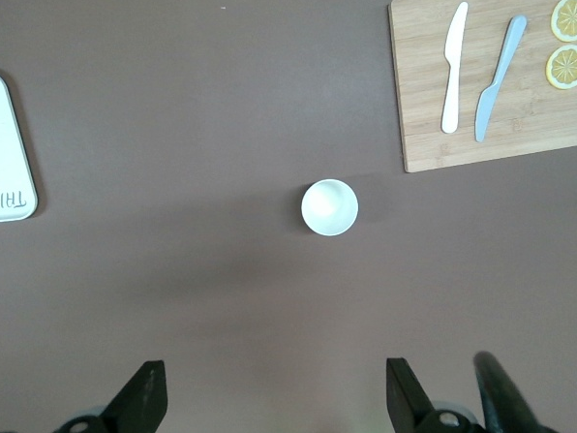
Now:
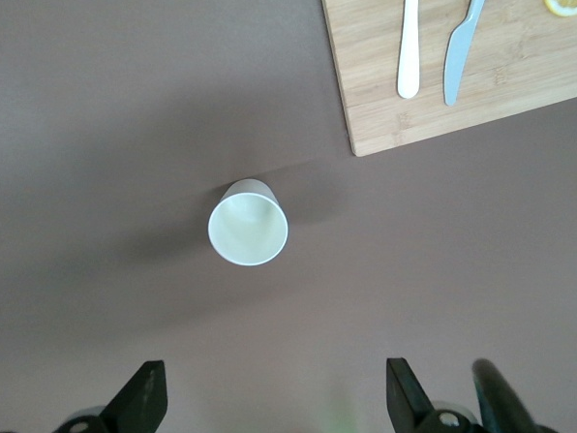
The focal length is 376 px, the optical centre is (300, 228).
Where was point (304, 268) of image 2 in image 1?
[358, 259]
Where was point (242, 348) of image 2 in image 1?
[299, 324]
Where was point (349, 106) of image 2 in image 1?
[406, 134]
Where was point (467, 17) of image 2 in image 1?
[492, 83]
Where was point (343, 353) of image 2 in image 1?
[381, 342]
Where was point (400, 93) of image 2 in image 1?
[443, 129]
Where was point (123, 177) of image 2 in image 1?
[238, 169]
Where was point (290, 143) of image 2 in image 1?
[360, 158]
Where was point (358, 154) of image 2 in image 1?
[410, 170]
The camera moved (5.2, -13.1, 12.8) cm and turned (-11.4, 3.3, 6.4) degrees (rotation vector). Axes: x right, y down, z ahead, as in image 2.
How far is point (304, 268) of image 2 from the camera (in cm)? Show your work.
Match in image 1: (358, 259)
Lens distortion: small
Without the rotation = (358, 259) rotated by (11.4, -3.3, -6.4) degrees = (335, 179)
Disparity in y = 179 − 268 = -89 px
Pixels from centre = 179 − 228 = -49 px
Depth = (focal length × move down − pixels from centre × move ahead) ÷ disparity = (376 × (-13.1) − (-49) × 12.8) ÷ (-89) = (-4925.6 − (-627.2)) ÷ (-89) = -4298.4 ÷ (-89) = 48.3 cm
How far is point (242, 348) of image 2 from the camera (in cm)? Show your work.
Match in image 1: (299, 324)
Lens distortion: small
Without the rotation = (299, 324) rotated by (11.4, -3.3, -6.4) degrees = (284, 248)
Disparity in y = 248 − 348 = -100 px
Pixels from centre = 248 − 228 = 20 px
Depth = (focal length × move down − pixels from centre × move ahead) ÷ disparity = (376 × (-13.1) − 20 × 12.8) ÷ (-100) = (-4925.6 − 256) ÷ (-100) = -5181.6 ÷ (-100) = 51.8 cm
